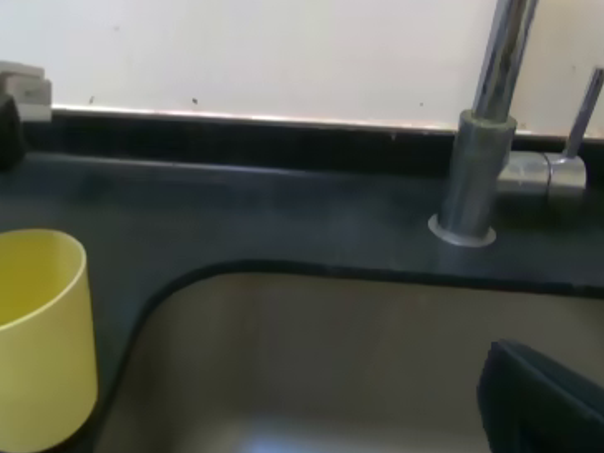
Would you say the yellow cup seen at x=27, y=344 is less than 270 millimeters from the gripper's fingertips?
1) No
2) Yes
2) Yes

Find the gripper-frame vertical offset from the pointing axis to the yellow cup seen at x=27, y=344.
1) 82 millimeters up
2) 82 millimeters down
2) 82 millimeters down

